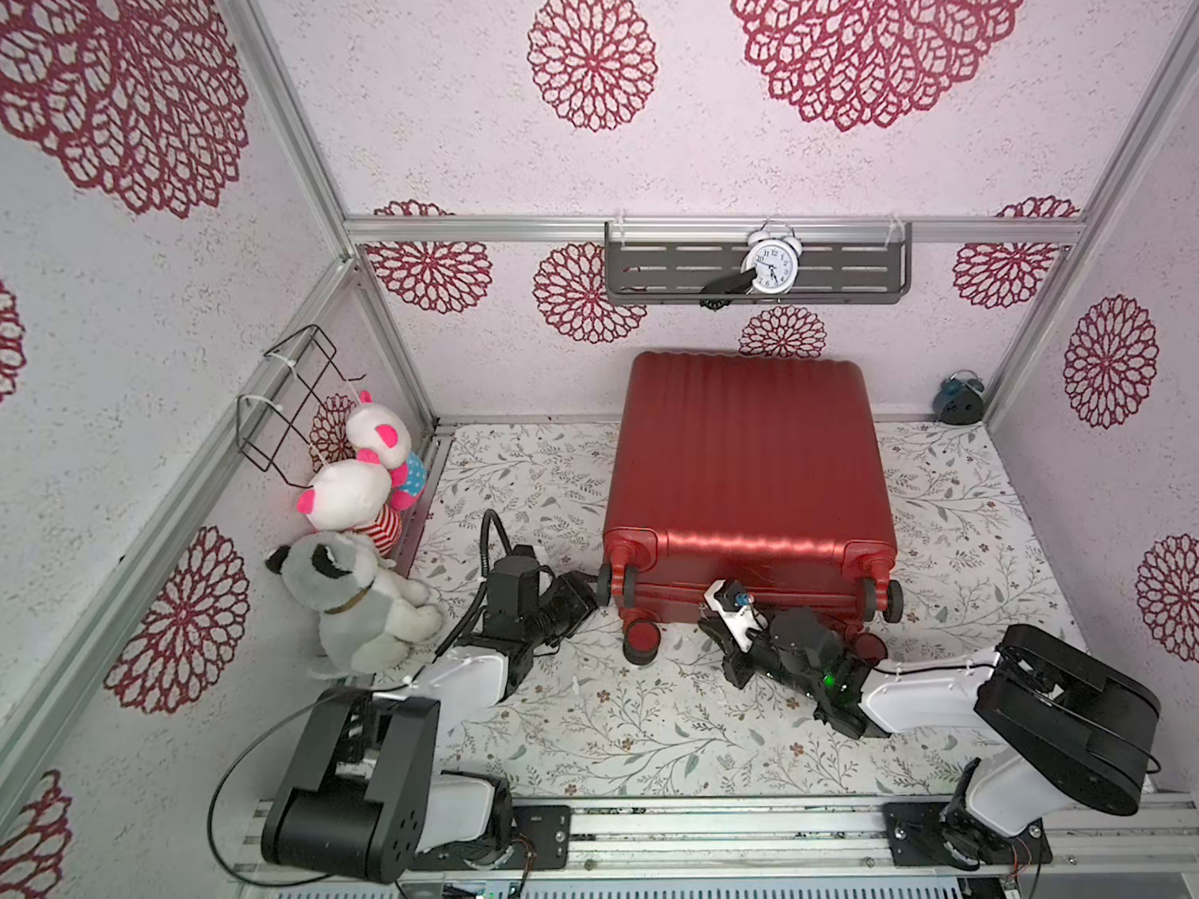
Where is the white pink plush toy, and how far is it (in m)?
(380, 436), 0.935 m
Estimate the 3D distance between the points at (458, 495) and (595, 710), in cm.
49.4
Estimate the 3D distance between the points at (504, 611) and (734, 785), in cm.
39.2
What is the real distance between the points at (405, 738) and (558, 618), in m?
0.350
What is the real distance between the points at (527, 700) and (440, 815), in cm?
32.9
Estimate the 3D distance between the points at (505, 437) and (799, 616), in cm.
76.7
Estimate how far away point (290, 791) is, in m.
0.432
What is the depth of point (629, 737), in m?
0.838
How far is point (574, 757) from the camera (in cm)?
82.0
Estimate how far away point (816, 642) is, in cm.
66.3
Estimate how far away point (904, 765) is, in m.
0.813
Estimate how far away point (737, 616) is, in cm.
73.7
